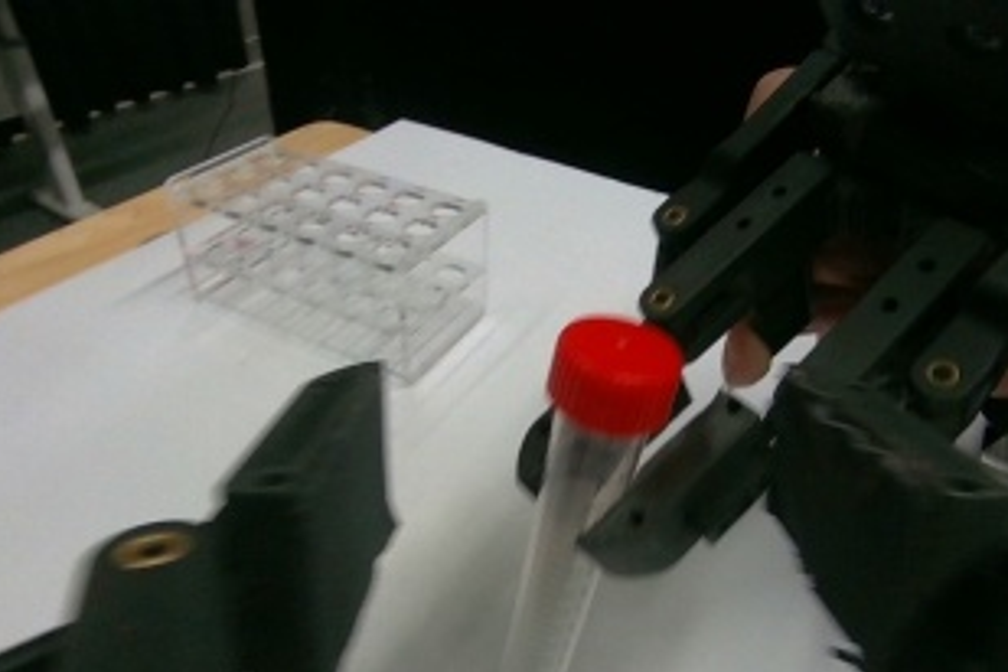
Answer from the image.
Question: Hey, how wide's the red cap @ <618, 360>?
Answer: 20 mm

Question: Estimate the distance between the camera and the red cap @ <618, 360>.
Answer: 111 mm

